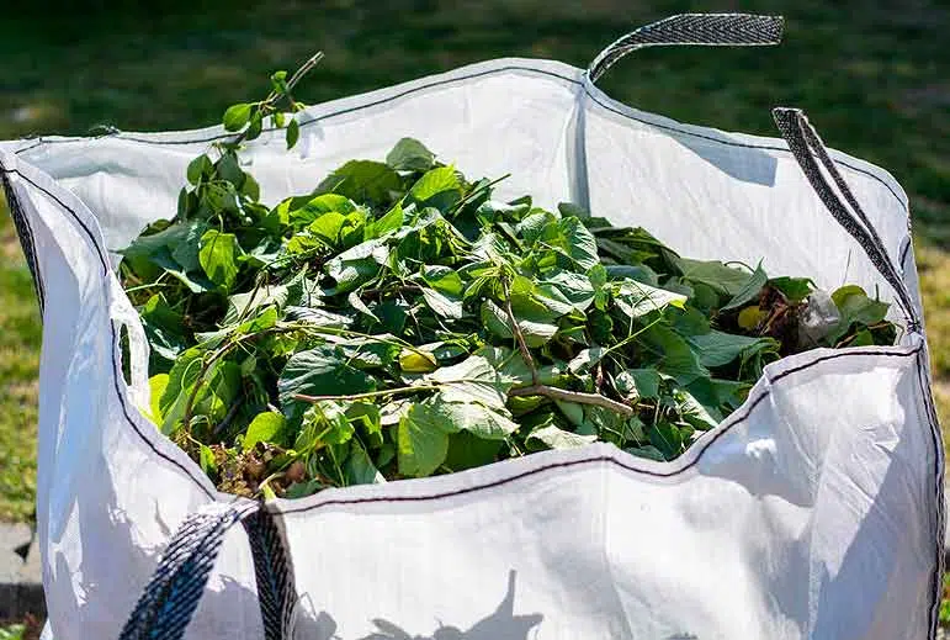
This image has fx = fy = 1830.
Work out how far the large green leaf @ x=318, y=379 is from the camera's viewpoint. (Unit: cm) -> Looking through the camera, the large green leaf @ x=318, y=379 is about 207.0 cm away.
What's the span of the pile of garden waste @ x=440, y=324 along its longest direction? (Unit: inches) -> The span of the pile of garden waste @ x=440, y=324 along its longest direction is 36.6 in.
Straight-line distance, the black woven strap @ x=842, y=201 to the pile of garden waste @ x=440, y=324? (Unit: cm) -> The estimated distance from the pile of garden waste @ x=440, y=324 to the black woven strap @ x=842, y=201 is 50.2 cm.
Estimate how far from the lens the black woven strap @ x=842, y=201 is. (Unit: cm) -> From the lens, the black woven strap @ x=842, y=201 is about 205.3 cm away.
